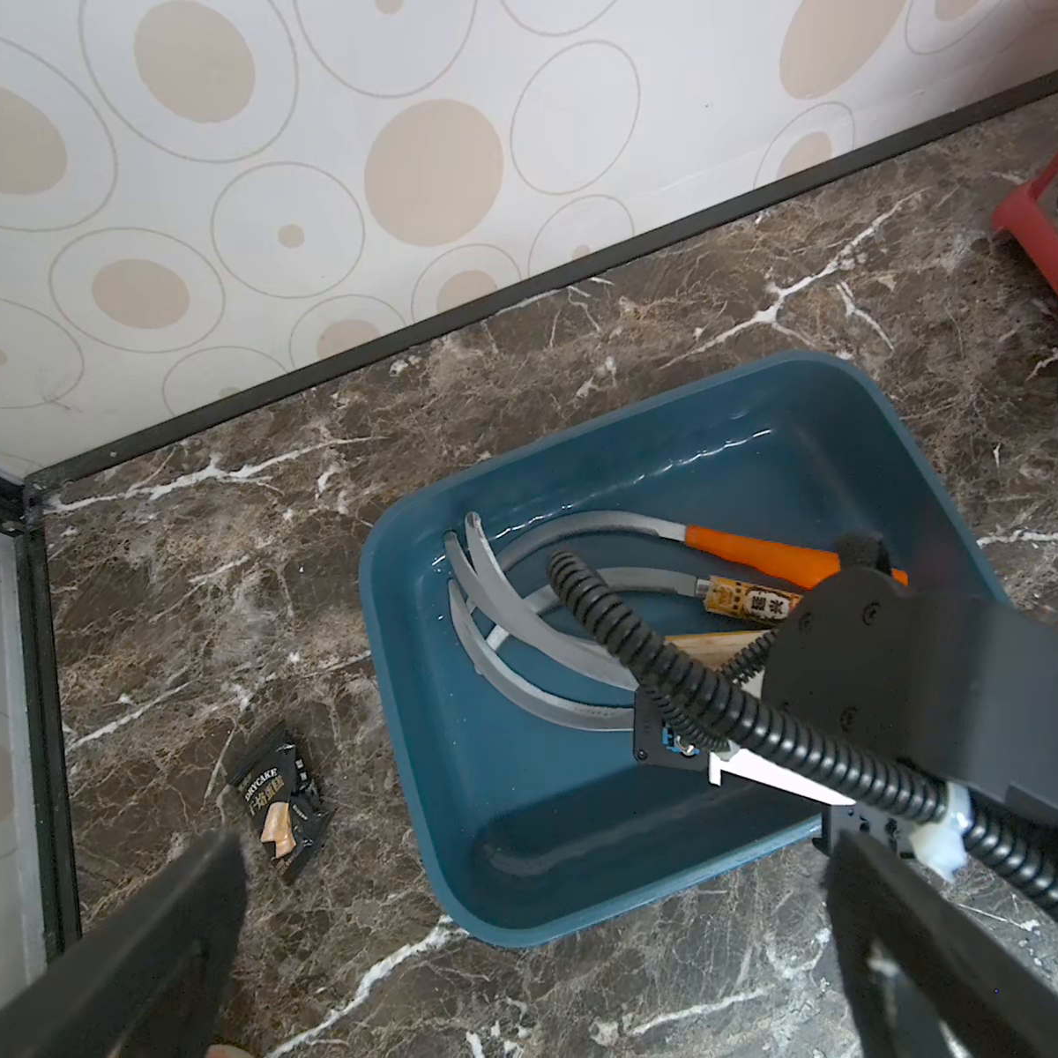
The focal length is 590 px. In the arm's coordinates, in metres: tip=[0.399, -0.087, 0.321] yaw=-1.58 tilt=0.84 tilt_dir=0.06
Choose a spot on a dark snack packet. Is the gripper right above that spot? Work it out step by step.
Dark snack packet: pixel (281, 812)
Spot straight below the gripper: (577, 795)
Gap right in the image ~ -0.187 m
Gap up in the image ~ -0.009 m
Image right, in the arm's axes = (cos(yaw), sin(yaw)) = (cos(-1.58), sin(-1.58)) = (-0.009, -1.000)
Image up, in the arm's axes = (-sin(yaw), cos(yaw)) = (1.000, -0.009)
Move = gap right * image right + gap up * image up = -0.187 * (-0.009, -1.000) + (-0.009) * (1.000, -0.009) = (-0.007, 0.187) m
Goal = tip + move = (0.399, -0.087) + (-0.007, 0.187) = (0.392, 0.100) m
Distance to move = sqrt((-0.007)**2 + 0.187**2) = 0.187 m
Lined up (within 0.02 m)? 0.187 >= 0.02, so no
